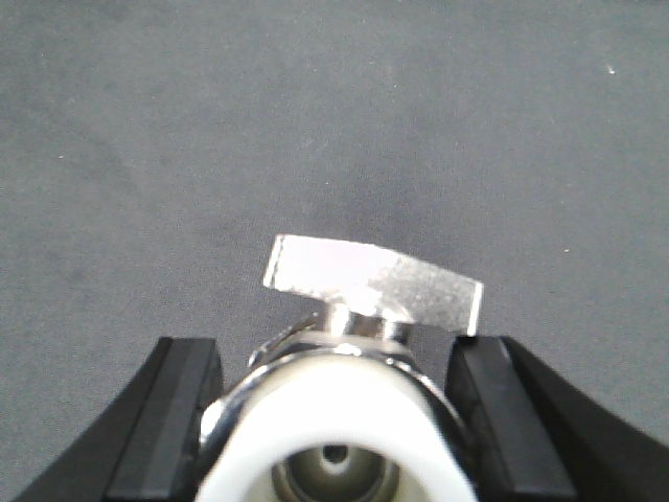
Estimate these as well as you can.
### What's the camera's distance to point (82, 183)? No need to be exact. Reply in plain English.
By my estimate, point (82, 183) is 507 mm from the camera.

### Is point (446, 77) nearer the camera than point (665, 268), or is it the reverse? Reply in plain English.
Between point (446, 77) and point (665, 268), the lens is nearest to point (665, 268).

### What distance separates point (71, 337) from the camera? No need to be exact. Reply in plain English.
The camera is separated from point (71, 337) by 436 mm.

